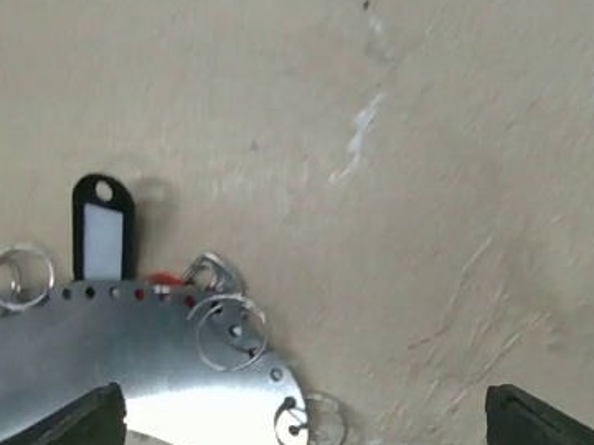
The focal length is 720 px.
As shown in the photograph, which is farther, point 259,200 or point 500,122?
point 259,200

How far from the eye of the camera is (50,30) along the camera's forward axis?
256 millimetres

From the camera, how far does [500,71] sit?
20.4 cm

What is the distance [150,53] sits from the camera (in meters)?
0.242

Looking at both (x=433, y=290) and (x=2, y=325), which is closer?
(x=433, y=290)

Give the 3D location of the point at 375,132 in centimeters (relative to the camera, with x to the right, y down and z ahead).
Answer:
(2.4, -2.7, 21.6)

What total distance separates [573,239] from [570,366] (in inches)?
1.41

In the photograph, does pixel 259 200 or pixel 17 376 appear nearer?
pixel 259 200

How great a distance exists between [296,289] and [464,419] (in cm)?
6.5

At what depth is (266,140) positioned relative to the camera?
22.9 cm

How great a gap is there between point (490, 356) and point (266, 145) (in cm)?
9.4

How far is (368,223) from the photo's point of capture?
218 mm

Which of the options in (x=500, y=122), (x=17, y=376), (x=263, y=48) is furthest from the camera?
(x=17, y=376)

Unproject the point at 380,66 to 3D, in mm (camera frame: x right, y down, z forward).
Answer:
(25, -46, 216)

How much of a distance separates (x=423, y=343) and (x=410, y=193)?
4.5 cm

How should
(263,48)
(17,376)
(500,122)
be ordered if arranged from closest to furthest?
(500,122), (263,48), (17,376)

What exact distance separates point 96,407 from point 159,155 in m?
0.125

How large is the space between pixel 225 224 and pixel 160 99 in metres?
0.047

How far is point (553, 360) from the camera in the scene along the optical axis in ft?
0.654

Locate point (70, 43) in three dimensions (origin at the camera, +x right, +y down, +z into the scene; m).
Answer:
(-0.078, -0.062, 0.254)

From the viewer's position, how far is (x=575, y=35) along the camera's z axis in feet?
0.645

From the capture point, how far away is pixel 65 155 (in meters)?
0.255

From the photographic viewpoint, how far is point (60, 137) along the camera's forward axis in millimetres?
256
